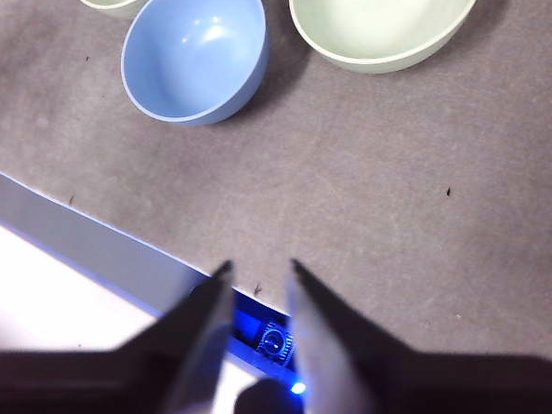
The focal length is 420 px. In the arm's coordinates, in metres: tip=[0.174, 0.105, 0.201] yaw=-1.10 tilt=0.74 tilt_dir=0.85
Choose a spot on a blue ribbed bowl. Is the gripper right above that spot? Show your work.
Blue ribbed bowl: at (193, 46)
Going straight down, the gripper lands at: (345, 302)
Gap right in the picture ~ -0.130 m
Gap up in the picture ~ 0.240 m
Picture right, in the arm's axes = (cos(yaw), sin(yaw)) = (cos(-1.10), sin(-1.10)) = (0.454, -0.891)
Picture up, in the arm's axes = (-sin(yaw), cos(yaw)) = (0.891, 0.454)
Move = gap right * picture right + gap up * picture up = -0.130 * (0.454, -0.891) + 0.240 * (0.891, 0.454) = (0.155, 0.225) m
Goal = tip + move = (0.174, 0.105) + (0.155, 0.225) = (0.329, 0.330) m
Distance to move = sqrt(0.155**2 + 0.225**2) = 0.273 m
Lined up (within 0.02 m)? 0.273 >= 0.02, so no
